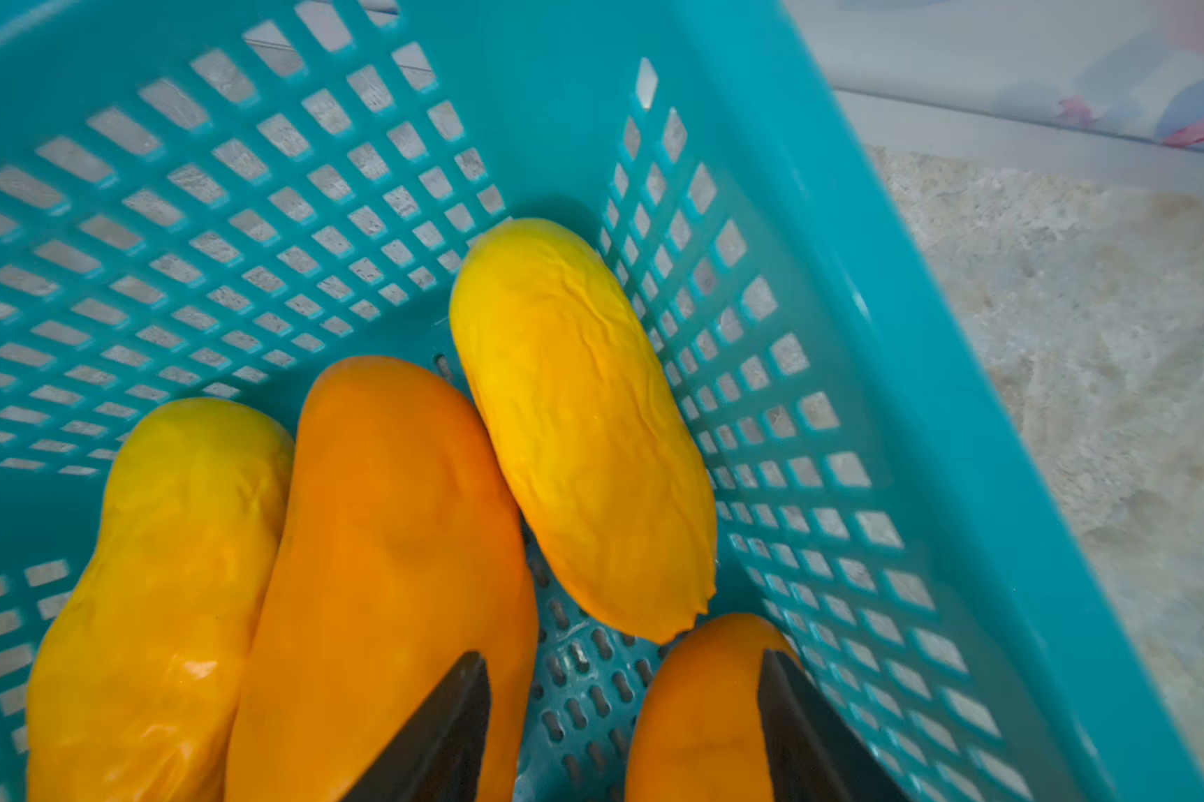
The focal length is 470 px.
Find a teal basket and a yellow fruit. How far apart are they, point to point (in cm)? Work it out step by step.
Teal basket: at (257, 158), depth ≈ 10.6 cm
Yellow fruit: at (597, 452), depth ≈ 12.1 cm
Offset across the image ≈ 9.9 cm
Depth offset = 12.1 - 10.6 = 1.5 cm
Distance = √(offset across the image² + depth offset²) = √(9.9² + 1.5²) = 10.0 cm
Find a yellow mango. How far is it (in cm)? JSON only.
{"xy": [699, 778], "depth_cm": 11.7}
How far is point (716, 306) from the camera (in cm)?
10.1
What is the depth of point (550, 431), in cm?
12.1
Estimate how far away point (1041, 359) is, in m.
0.165
